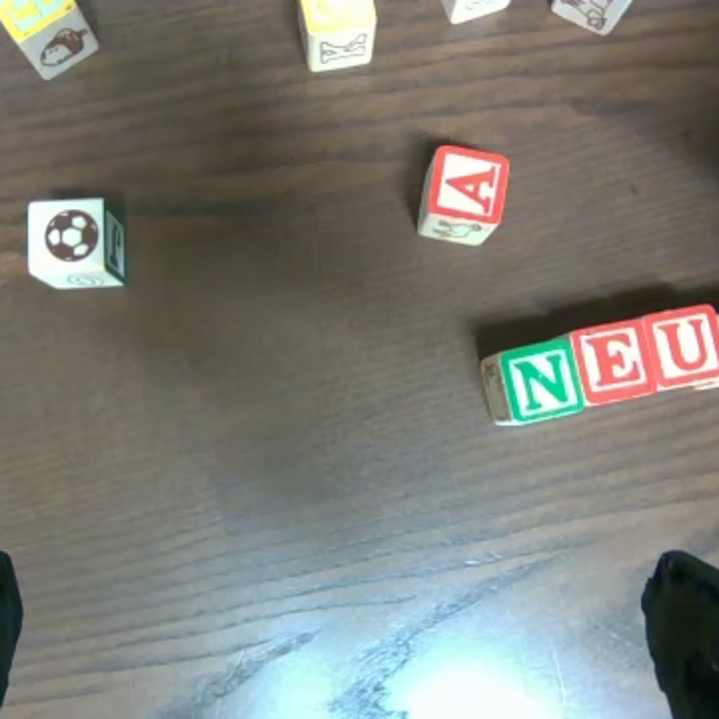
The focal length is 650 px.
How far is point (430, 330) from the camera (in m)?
0.284
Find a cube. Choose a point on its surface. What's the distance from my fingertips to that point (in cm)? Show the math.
Where the fingertips would meet: at (320, 592), depth ≈ 9.5 cm
Cube: at (466, 182), depth ≈ 26.0 cm
Forward = object depth − fingertip depth = 26.0 − 9.5 = 16.5 cm
Right of the fingertips ≈ 5.7 cm
Down from the fingertips ≈ -10.6 cm
Total distance = √(forward² + right² + down²) = √(16.5² + 5.7² + (-10.6)²) = 20.4 cm
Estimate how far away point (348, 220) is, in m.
0.288
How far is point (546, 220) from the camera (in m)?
0.290
